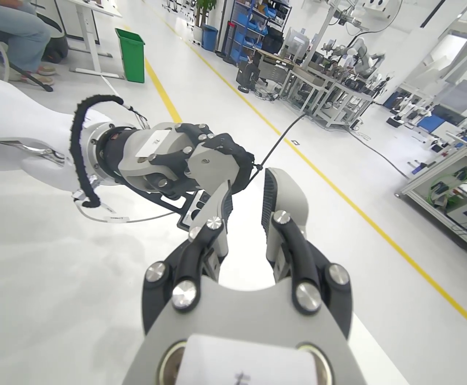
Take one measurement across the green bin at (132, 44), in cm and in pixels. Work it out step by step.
True span ≈ 25.5 cm
Edges: (121, 57), (143, 52)
Apparent span = √((143 - 121)² + (57 - 52)²) = 23 px
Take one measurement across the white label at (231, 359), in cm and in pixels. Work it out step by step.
True span ≈ 3.6 cm
Edges: (182, 359), (313, 359)
Apparent span = 313 - 182 = 131 px
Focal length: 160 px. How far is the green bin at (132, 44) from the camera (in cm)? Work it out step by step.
Distance = focal length · true span / apparent span = 160 · 25.5 / 23 = 177.4 cm
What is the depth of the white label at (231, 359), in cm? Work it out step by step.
Distance = focal length · true span / apparent span = 160 · 3.6 / 131 = 4.4 cm
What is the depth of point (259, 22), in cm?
421.5
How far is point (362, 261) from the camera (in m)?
1.45
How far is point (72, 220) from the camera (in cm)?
33.1
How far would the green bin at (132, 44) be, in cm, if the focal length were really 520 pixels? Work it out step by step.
Distance = focal length · true span / apparent span = 520 · 25.5 / 23 = 576.5 cm
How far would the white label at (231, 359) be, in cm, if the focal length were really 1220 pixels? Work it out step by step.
Distance = focal length · true span / apparent span = 1220 · 3.6 / 131 = 33.5 cm
